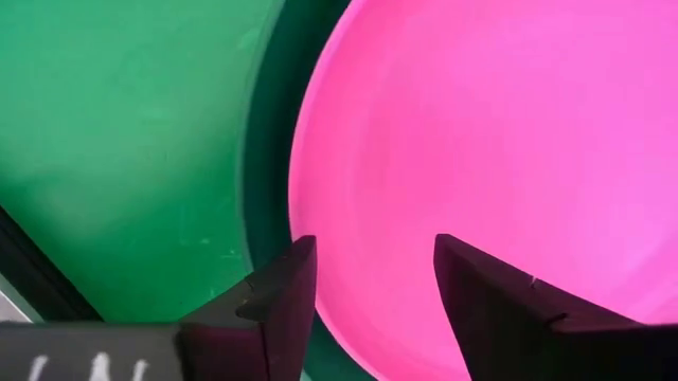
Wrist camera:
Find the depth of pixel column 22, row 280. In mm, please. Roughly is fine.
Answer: 130 millimetres
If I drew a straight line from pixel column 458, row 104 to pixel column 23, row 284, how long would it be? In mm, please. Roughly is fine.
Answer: 177 millimetres
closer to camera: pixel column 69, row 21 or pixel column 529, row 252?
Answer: Pixel column 69, row 21
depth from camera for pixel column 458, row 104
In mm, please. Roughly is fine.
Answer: 123 millimetres
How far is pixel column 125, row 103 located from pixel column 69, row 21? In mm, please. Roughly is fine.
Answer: 29 millimetres
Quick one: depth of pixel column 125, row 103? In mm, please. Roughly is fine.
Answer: 122 millimetres
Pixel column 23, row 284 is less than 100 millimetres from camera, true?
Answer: No
